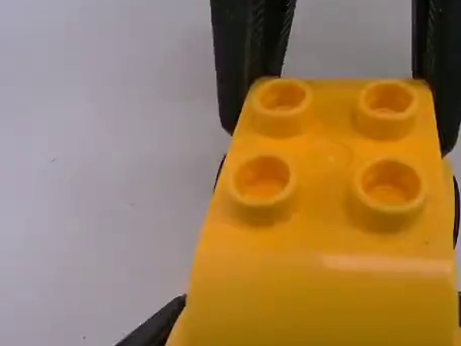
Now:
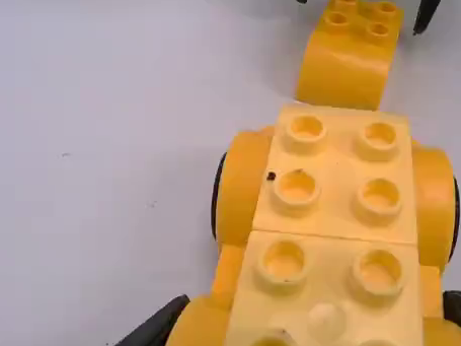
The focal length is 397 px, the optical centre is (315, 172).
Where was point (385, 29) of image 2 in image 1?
moved
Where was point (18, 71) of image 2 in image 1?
[6, 91]
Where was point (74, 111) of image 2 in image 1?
[56, 124]
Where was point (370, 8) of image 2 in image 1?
moved
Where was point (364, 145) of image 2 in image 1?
moved
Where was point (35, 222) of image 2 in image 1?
[14, 229]
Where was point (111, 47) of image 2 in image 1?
[94, 63]
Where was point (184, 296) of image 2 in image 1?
on the gripper
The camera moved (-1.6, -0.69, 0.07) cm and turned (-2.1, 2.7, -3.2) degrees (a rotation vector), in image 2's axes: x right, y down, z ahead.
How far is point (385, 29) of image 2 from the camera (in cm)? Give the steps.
Match in image 1: it moved, so can't triangulate
Depth by eye ≈ 15.0 cm
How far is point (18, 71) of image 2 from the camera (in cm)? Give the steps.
Match in image 1: (6, 91)
Lens distortion: too large to triangulate
Depth by eye ≈ 14.9 cm
